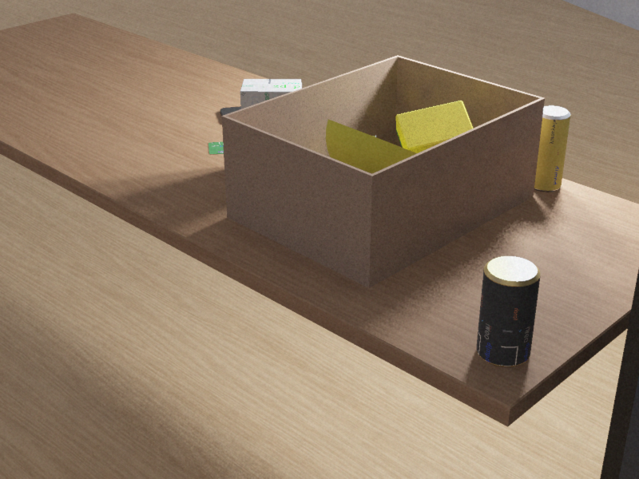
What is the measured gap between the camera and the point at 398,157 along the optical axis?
4.537ft

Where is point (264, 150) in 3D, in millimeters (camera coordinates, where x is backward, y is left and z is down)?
(-1392, 79, -128)

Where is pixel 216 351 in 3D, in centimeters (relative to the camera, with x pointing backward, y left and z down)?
(-246.7, 26.2, 28.6)

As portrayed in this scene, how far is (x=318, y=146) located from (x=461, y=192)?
0.970ft

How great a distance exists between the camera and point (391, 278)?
4.451ft

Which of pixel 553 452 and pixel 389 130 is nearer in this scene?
pixel 389 130

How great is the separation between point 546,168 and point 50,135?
907mm

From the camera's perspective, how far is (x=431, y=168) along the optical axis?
4.409ft

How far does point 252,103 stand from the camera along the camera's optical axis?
5.185 ft

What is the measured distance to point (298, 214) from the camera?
138.8cm

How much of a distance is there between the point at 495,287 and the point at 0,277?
2010 mm

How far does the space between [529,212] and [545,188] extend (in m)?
0.080

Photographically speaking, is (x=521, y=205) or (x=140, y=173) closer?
(x=521, y=205)

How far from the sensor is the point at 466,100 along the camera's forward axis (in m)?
1.606

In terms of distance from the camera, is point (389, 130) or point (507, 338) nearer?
point (507, 338)

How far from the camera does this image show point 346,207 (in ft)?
4.294

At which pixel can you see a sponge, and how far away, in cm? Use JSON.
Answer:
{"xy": [431, 125], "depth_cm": 148.2}

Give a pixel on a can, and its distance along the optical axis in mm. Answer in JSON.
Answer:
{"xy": [507, 310], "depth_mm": 1130}

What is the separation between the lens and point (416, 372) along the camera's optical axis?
1.198 metres
